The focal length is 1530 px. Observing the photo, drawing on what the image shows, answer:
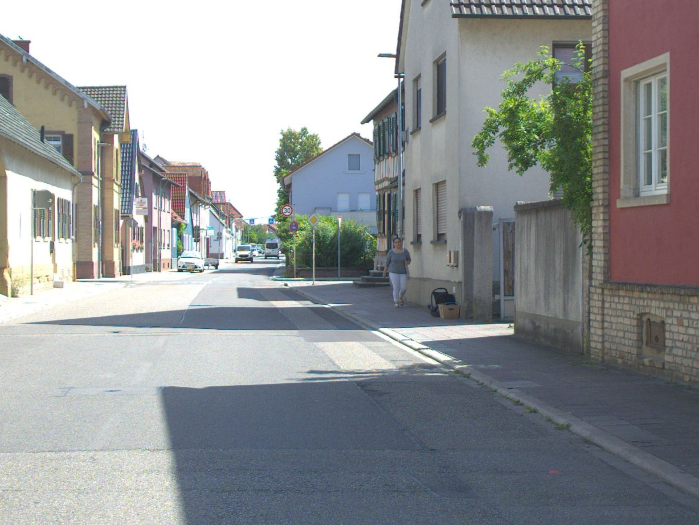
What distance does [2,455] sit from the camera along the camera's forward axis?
10.9 metres

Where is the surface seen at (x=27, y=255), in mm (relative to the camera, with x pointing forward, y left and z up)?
(44390, 9403, 202)

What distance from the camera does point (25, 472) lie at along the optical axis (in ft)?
32.9

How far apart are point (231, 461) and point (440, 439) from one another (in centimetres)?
220

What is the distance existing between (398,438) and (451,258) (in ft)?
68.9

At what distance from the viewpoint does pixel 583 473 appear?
405 inches

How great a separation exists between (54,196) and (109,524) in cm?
3944

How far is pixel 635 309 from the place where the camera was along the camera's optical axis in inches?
686

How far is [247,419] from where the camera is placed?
13197 mm

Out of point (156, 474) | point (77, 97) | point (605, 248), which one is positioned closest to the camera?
point (156, 474)

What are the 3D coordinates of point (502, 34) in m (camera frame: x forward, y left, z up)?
(30.00, -2.99, 4.43)

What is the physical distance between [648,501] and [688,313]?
6.72 metres

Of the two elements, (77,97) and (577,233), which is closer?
(577,233)

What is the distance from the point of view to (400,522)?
8.41 m

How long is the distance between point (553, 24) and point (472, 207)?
3.90m

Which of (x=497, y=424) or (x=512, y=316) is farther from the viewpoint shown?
(x=512, y=316)

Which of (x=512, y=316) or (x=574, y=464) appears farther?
(x=512, y=316)

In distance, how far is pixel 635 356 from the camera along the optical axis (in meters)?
17.4

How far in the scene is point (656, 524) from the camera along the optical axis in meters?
8.56

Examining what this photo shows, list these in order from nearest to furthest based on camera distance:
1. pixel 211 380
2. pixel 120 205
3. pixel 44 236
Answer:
pixel 211 380
pixel 44 236
pixel 120 205

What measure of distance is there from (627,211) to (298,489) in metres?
9.55

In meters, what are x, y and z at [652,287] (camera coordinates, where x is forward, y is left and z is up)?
(16.76, -3.32, -0.27)

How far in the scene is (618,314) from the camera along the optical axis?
1814 centimetres
